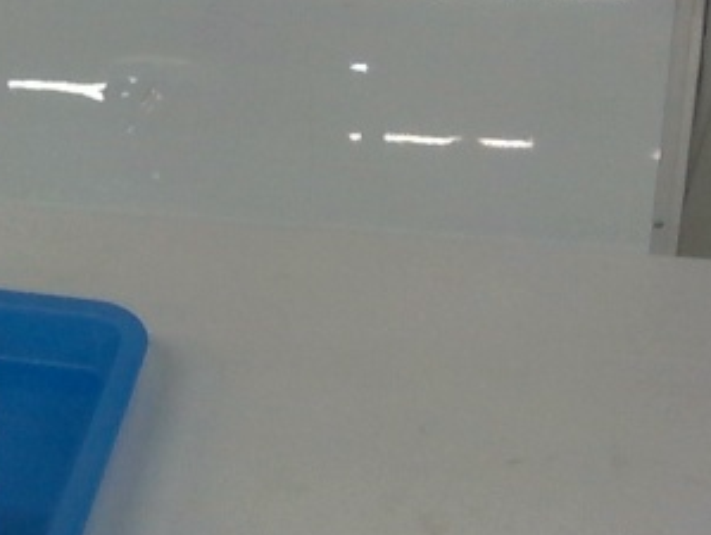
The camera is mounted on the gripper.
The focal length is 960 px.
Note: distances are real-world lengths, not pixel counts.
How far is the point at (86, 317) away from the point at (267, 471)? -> 125 mm.
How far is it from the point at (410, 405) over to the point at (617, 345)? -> 137 mm.
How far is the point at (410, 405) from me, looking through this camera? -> 502 mm.
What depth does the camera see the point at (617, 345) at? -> 560 mm.
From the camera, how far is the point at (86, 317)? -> 487 mm.
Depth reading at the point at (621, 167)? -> 653 mm.
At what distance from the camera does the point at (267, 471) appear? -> 453 mm.
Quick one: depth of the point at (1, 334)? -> 488 mm.
